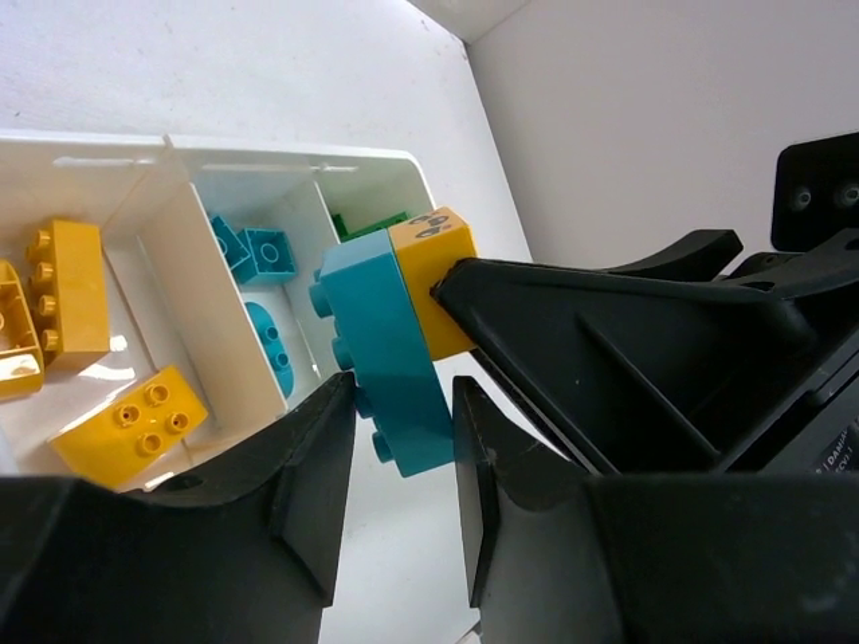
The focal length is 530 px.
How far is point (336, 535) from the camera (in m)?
0.123
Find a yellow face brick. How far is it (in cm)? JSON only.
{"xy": [121, 442], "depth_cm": 22.7}
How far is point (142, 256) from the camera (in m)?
0.293
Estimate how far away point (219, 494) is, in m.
0.066
